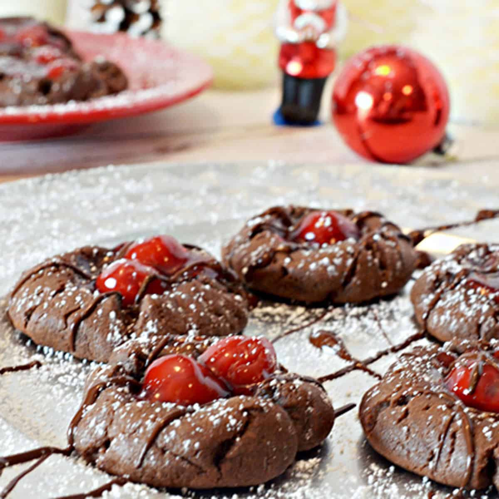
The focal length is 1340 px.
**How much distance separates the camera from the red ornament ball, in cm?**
49.6cm

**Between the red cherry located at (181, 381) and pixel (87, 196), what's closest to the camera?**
the red cherry located at (181, 381)

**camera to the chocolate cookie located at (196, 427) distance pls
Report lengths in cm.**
30.1cm

